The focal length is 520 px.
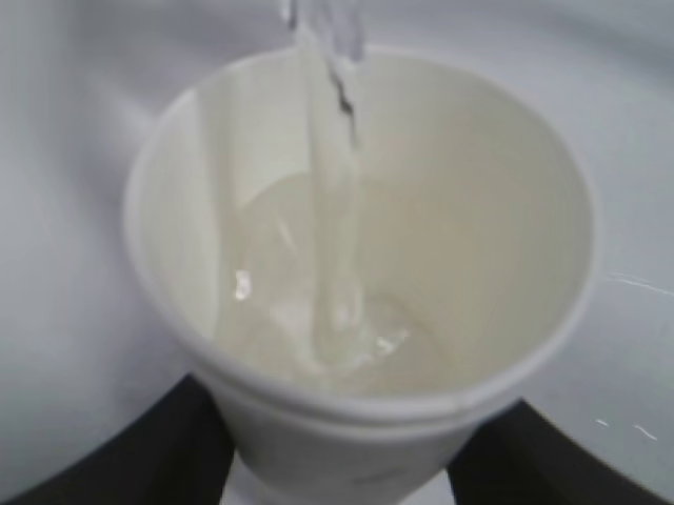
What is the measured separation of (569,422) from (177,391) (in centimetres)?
13.5

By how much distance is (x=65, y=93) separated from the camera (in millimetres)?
254

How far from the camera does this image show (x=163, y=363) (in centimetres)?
17.4

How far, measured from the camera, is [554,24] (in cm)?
33.5

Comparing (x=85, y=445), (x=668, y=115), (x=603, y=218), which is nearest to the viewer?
(x=85, y=445)

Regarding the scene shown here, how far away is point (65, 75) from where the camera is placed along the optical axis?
0.26 metres

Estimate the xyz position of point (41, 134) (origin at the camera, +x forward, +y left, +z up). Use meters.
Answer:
(0.236, 0.133, 0.046)

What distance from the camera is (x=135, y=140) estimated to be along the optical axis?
23.8 cm

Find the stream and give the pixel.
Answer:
(332, 210)

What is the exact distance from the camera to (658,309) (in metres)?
0.20

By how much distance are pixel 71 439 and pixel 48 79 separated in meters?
0.18

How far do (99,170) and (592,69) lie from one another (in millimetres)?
272

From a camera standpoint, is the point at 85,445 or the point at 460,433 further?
the point at 85,445

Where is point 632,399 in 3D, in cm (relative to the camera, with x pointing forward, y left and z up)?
(17.9, -10.1, -5.6)

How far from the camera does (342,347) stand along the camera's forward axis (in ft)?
0.48

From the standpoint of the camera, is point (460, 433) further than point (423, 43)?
No

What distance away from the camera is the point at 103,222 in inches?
8.20

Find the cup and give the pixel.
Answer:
(495, 242)

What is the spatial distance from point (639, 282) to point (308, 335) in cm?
14.6
